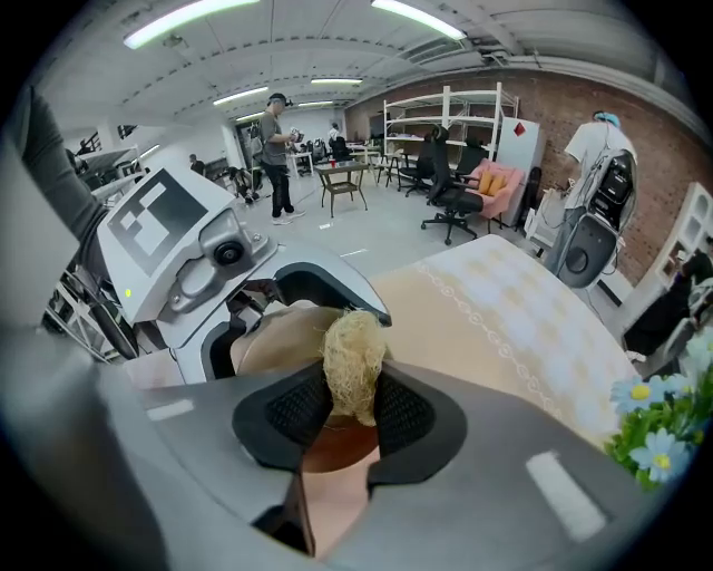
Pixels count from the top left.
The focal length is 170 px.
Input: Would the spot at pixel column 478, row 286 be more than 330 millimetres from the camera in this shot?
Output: No
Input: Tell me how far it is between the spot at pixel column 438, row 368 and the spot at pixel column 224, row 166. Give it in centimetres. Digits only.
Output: 681.6
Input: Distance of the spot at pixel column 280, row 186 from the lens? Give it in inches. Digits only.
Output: 87.4
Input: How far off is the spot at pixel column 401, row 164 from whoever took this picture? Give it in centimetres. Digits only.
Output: 318.4
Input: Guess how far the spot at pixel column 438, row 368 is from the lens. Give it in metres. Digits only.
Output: 0.149
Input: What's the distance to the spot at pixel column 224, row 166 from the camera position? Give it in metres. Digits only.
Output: 3.977
